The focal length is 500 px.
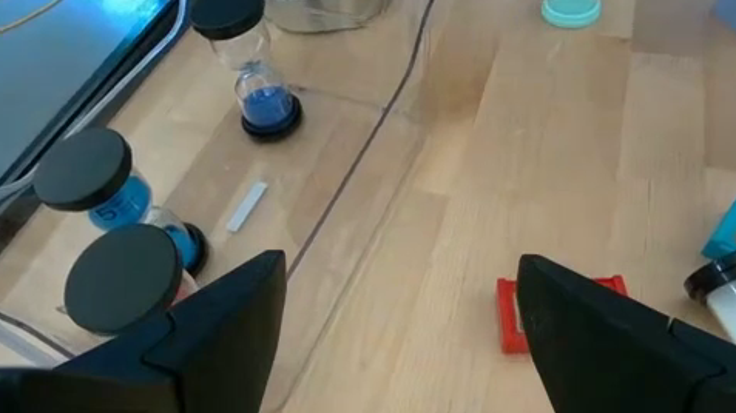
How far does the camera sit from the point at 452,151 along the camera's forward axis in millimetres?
336

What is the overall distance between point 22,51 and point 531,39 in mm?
2355

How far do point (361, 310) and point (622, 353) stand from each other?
0.22 meters

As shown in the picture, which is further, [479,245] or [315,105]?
[315,105]

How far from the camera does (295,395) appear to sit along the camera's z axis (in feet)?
0.86

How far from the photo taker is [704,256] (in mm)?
272

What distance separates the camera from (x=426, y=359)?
0.859ft

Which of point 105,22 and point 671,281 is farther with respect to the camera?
point 105,22

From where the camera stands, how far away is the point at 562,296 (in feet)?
0.29

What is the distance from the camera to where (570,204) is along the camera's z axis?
301 mm

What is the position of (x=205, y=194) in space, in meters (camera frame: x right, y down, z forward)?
(-0.113, -0.008, 0.345)

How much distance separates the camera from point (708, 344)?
0.07m

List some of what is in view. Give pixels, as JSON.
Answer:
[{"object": "clear tray", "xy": [364, 136]}]

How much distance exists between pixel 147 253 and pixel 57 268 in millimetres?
178

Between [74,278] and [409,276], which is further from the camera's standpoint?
[409,276]

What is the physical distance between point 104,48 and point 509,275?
215.8 cm

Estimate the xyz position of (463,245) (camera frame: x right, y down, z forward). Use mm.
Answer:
(56, 23, 296)

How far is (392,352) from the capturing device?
266 millimetres
